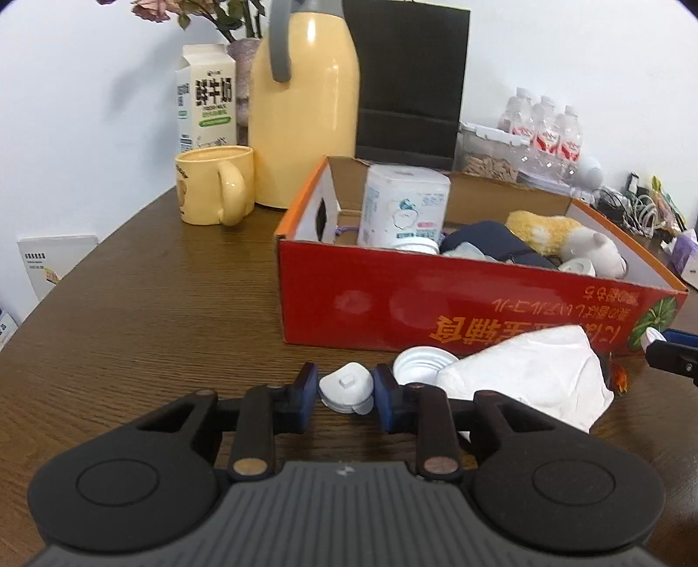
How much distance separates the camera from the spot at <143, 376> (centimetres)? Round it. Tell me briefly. The depth of the spot at <143, 376> is 16 cm.
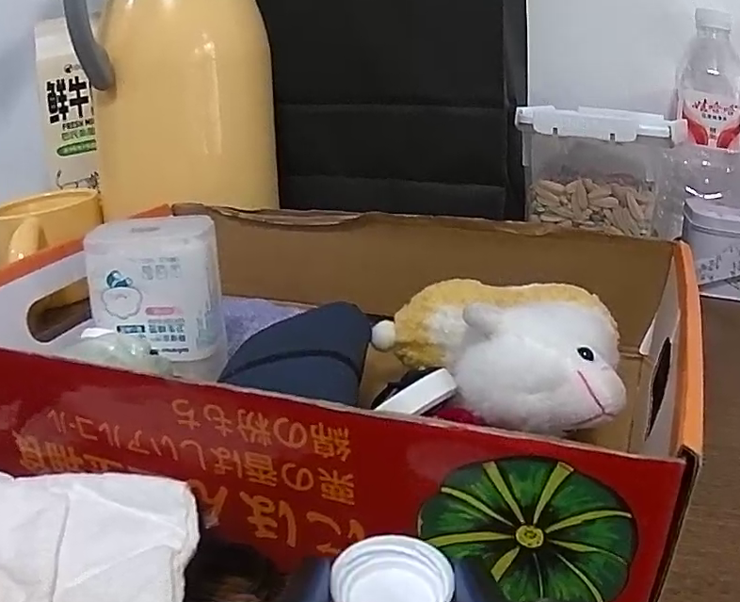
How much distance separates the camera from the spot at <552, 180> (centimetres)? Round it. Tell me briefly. The depth of the spot at <552, 180> is 52 cm.
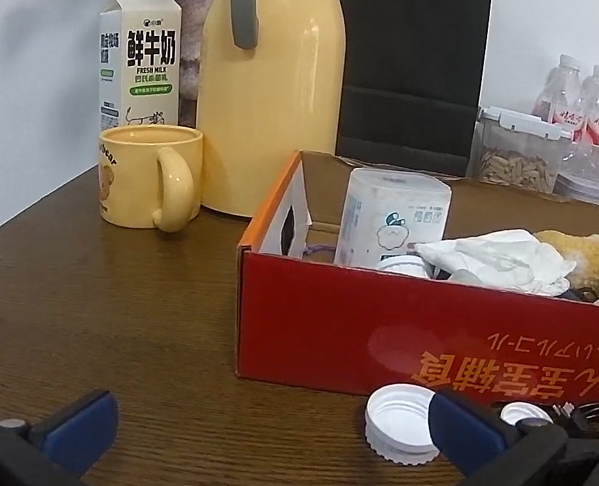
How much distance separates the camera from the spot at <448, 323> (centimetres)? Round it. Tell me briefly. The depth of the spot at <448, 323> is 21 cm.
